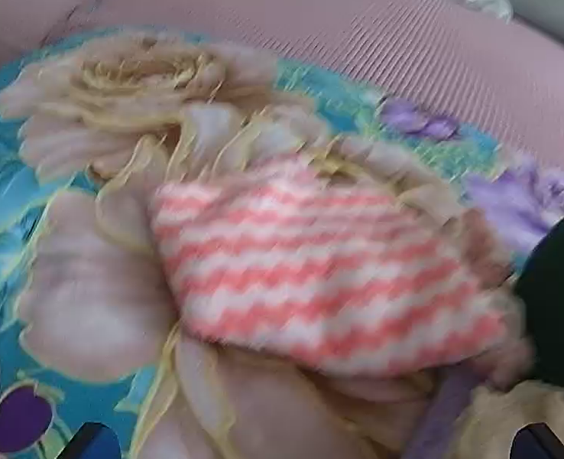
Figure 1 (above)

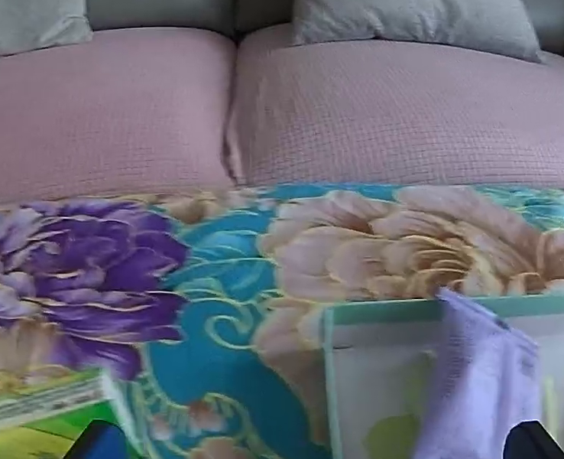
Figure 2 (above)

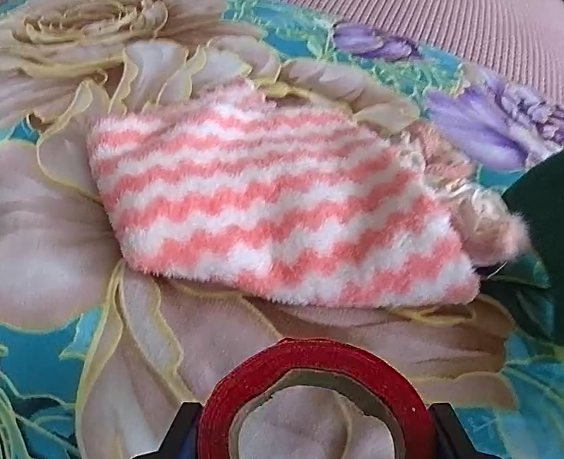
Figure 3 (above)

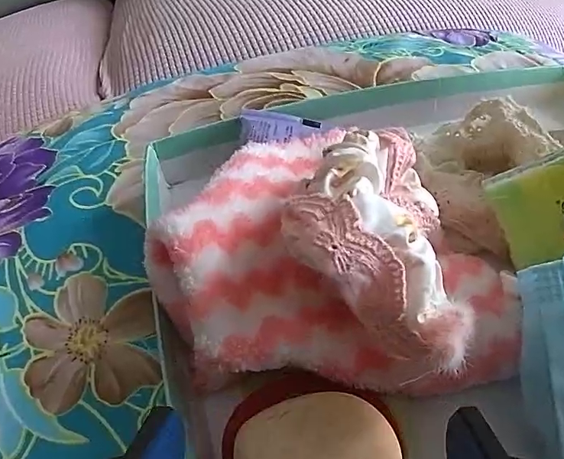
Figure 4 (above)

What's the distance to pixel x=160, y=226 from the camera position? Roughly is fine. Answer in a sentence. It's roughly 15 centimeters from the lens.
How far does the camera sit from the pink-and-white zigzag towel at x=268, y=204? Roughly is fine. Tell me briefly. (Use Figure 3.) Roughly 19 centimeters.
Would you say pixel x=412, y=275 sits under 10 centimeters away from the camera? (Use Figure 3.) no
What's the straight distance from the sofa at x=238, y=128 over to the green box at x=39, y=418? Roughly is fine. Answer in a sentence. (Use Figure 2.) They're about 39 centimeters apart.
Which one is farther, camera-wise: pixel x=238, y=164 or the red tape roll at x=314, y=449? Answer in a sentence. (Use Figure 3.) Pixel x=238, y=164 is further away.
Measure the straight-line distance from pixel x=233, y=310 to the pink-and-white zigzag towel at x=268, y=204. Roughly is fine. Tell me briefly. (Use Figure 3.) approx 4 centimeters
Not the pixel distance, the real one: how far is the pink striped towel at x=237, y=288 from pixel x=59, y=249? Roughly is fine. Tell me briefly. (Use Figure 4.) Best guess: 14 centimeters.
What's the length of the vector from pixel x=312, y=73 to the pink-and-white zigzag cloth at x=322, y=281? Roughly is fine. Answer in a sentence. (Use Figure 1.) The distance is about 25 centimeters.
